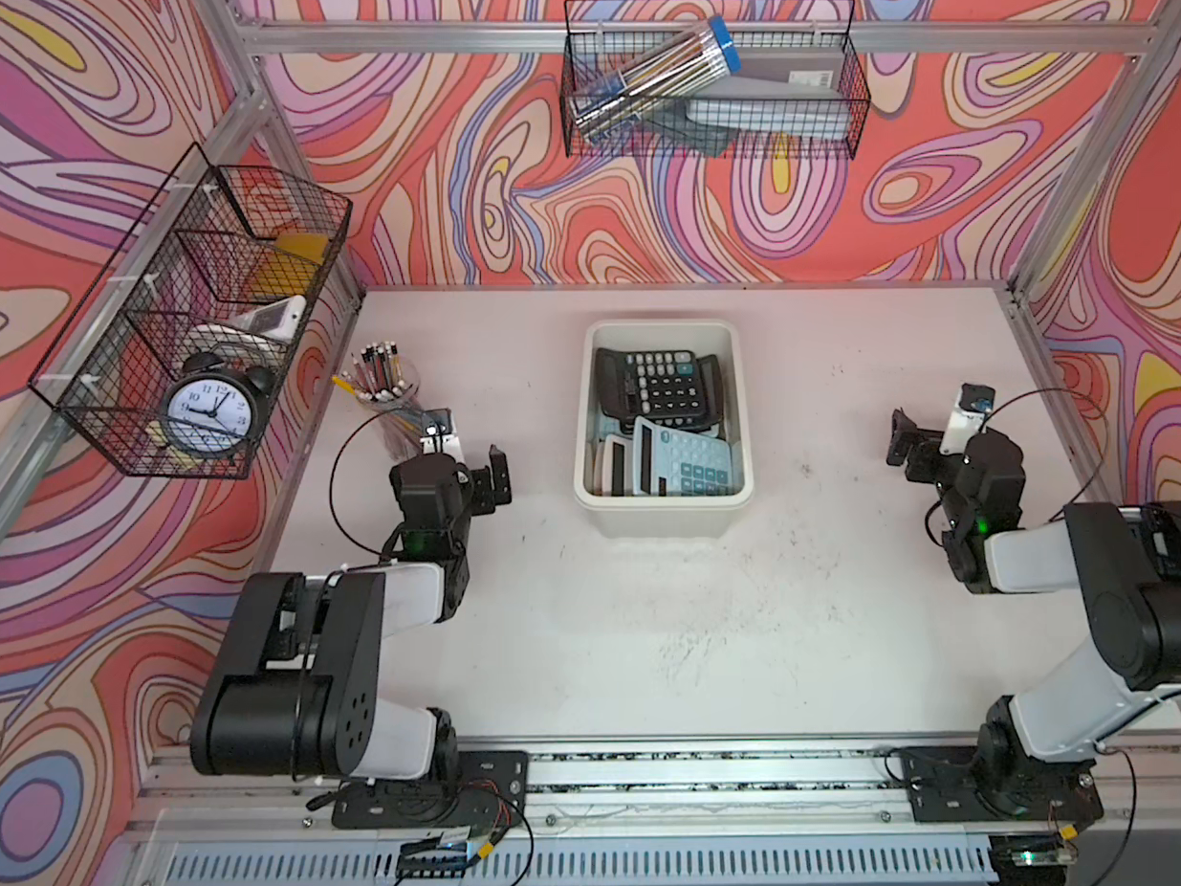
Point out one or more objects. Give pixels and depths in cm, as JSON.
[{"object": "black calculator", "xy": [678, 387], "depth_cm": 97.1}, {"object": "white plastic storage box", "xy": [702, 516], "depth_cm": 81.3}, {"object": "clear pencil cup", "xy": [373, 372], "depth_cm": 93.7}]
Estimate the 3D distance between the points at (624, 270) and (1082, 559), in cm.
85.7
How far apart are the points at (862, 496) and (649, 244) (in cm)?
53.7
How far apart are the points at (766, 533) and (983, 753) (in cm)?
34.1
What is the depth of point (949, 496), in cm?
81.5
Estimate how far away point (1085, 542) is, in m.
0.523
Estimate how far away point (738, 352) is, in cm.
95.3
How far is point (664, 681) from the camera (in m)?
0.821
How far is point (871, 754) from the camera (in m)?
0.781
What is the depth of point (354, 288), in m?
1.228
